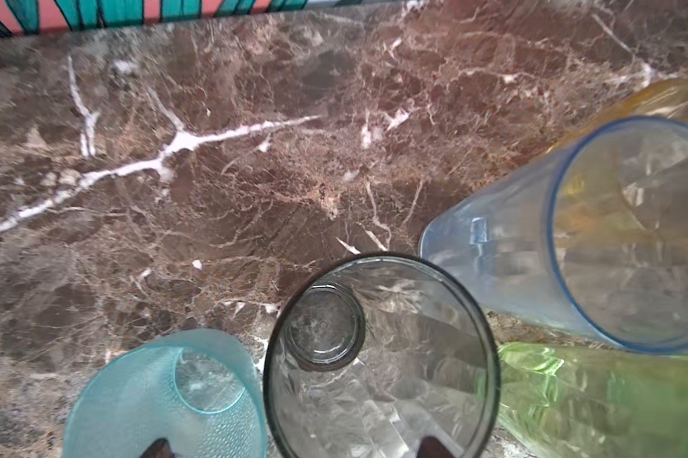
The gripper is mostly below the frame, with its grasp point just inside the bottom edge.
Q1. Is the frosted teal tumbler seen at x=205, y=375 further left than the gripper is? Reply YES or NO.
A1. YES

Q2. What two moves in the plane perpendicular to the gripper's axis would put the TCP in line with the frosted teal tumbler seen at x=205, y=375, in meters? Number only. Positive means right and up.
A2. (-0.062, -0.096)

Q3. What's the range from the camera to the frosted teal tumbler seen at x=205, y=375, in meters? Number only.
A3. 0.250

